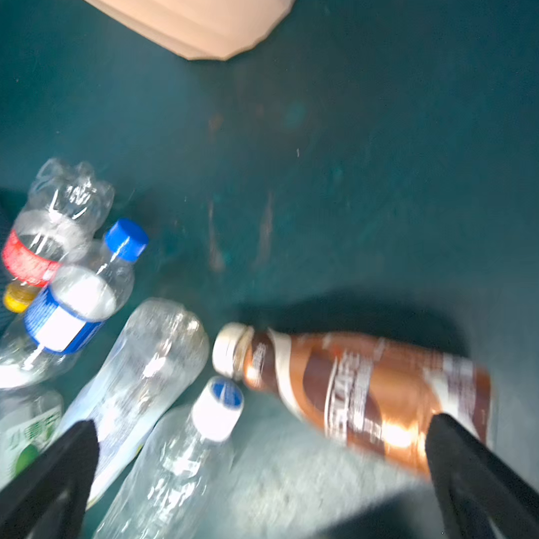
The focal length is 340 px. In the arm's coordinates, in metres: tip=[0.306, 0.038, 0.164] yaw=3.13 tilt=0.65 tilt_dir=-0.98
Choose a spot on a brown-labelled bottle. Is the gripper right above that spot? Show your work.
Brown-labelled bottle: at (365, 388)
Spot straight below the gripper: (325, 342)
Error right in the image ≈ 0.024 m
Error up in the image ≈ -0.017 m
Image right, in the arm's axes = (cos(yaw), sin(yaw)) = (cos(3.13), sin(3.13)) = (-1.000, 0.012)
Image up, in the arm's axes = (-sin(yaw), cos(yaw)) = (-0.012, -1.000)
Move = error right · image right + error up · image up = 0.024 · (-1.000, 0.012) + (-0.017) · (-0.012, -1.000) = (-0.024, 0.017) m
Target = tip + move = (0.306, 0.038) + (-0.024, 0.017) = (0.282, 0.055) m
Distance to move = √((-0.024)² + 0.017²) = 0.029 m
Lined up (within 0.02 m)? 0.029 ≥ 0.02, so no
